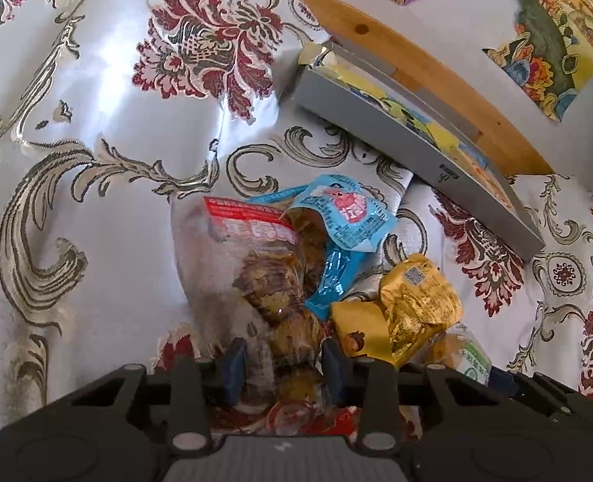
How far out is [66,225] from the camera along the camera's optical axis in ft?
0.40

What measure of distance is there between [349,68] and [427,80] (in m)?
0.13

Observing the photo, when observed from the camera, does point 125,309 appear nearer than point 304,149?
Yes

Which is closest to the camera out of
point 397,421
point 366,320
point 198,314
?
point 397,421

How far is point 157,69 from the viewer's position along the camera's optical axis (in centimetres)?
19.9

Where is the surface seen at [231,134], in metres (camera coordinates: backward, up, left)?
(-0.239, 0.084, 0.049)

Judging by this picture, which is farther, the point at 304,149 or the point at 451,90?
the point at 451,90

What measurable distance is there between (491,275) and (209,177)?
270 millimetres

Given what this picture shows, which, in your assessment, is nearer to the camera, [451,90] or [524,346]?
[524,346]

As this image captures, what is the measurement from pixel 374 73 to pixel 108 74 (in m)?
0.42

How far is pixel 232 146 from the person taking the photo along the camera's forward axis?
23.9cm

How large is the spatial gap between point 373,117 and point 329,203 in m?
0.13

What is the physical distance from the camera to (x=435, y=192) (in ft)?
1.01

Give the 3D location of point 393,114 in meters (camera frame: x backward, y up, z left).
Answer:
(-0.429, 0.184, -0.140)

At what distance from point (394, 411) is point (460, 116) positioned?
54.7 centimetres

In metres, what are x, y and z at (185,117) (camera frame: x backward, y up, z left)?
(-0.201, 0.086, 0.075)

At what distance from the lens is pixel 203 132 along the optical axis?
20.4 centimetres

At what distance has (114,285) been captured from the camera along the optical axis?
12.0 cm

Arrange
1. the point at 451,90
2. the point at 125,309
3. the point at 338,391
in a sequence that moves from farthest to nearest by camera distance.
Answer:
1. the point at 451,90
2. the point at 125,309
3. the point at 338,391

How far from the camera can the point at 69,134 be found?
0.13 meters

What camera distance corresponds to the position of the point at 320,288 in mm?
197

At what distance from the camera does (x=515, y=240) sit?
1.054ft

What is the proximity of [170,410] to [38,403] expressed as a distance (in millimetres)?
60
